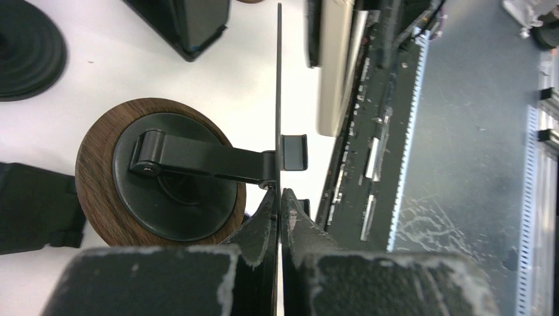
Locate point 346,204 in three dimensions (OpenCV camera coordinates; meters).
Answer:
(0.095, 0.069, 0.433)

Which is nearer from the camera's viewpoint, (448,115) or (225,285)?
(225,285)

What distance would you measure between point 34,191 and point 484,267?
26.89 inches

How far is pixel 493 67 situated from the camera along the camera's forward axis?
0.639 m

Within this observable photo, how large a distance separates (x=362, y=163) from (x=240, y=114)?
209 mm

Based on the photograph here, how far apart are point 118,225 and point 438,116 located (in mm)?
569

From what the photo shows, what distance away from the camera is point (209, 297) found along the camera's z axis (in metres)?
0.031

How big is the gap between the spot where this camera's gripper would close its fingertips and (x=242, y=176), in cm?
2.3

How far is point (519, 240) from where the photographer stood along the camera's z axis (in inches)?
23.12

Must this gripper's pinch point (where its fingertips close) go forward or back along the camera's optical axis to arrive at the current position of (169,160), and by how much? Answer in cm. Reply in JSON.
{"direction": "back", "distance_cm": 2.4}

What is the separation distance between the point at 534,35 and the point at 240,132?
2.707 ft

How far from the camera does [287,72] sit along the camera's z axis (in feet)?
1.389

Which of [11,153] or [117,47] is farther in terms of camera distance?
[117,47]

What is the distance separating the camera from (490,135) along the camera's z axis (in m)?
0.597

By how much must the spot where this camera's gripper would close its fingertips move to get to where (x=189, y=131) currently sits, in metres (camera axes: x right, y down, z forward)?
(-0.050, -0.033, 0.008)

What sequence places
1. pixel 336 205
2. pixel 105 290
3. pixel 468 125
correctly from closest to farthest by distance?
pixel 105 290 < pixel 336 205 < pixel 468 125

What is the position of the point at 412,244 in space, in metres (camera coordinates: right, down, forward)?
(0.214, 0.143, 0.473)

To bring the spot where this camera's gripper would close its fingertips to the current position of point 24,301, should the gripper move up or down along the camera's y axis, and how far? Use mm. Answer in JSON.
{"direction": "down", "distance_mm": 119}

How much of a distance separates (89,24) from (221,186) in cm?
30.8

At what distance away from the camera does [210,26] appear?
34.7 centimetres

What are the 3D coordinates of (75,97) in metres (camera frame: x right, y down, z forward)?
(-0.231, -0.068, 0.312)

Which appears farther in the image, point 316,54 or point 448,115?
point 448,115

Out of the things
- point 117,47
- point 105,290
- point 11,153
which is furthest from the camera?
point 117,47

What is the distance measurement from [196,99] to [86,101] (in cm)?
11.9

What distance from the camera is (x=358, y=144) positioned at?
18.05 inches

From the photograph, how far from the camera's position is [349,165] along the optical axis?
44.5 cm

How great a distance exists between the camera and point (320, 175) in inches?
16.65
